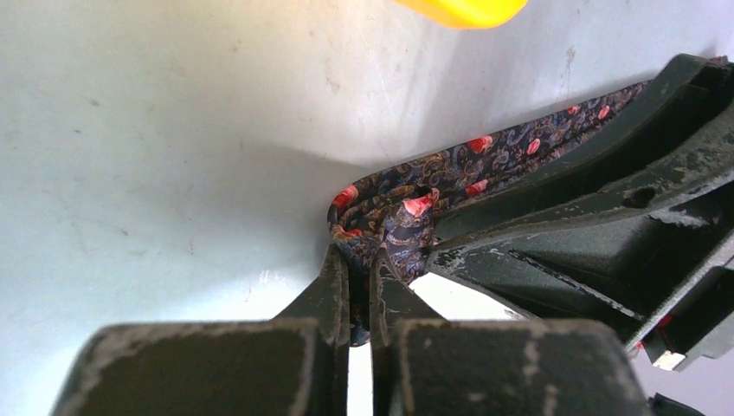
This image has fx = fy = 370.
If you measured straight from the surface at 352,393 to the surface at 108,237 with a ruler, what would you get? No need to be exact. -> 8 cm
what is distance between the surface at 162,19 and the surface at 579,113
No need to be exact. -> 25 cm
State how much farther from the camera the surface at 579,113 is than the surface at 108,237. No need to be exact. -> 14 cm
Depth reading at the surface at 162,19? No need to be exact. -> 10 cm
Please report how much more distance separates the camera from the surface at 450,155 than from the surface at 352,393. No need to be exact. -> 11 cm
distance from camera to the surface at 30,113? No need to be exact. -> 9 cm
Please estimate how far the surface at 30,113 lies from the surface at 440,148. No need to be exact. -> 15 cm
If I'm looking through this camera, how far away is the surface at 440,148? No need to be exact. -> 18 cm
